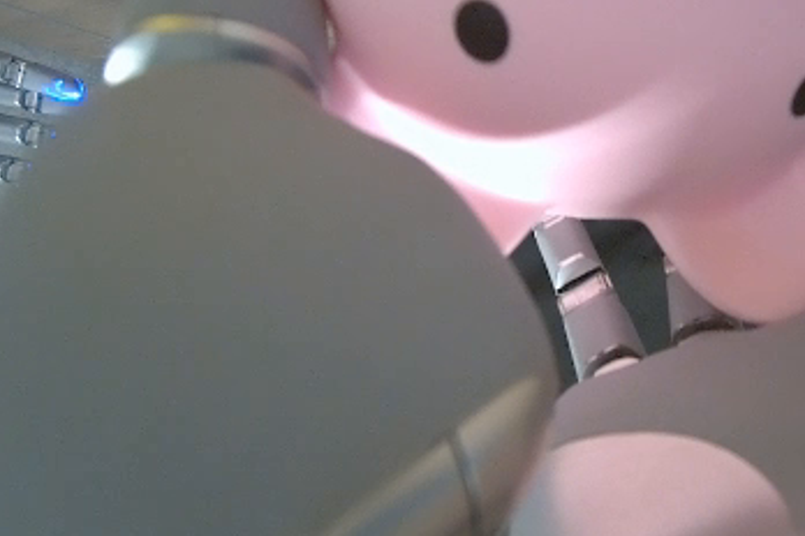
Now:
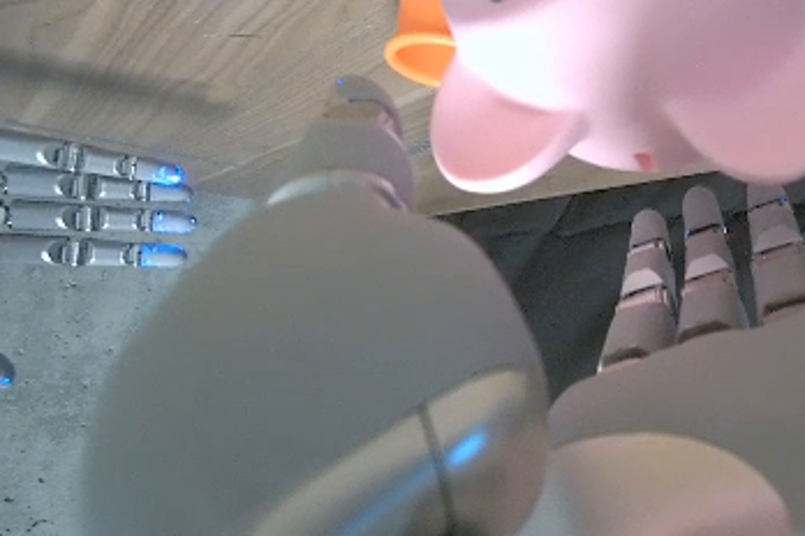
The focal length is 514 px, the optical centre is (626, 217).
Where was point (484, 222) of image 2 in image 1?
hidden
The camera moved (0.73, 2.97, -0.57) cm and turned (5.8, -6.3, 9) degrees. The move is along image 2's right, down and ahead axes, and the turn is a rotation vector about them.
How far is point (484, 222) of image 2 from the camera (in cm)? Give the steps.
Match in image 1: hidden, so can't triangulate
Estimated depth ≈ 88.9 cm
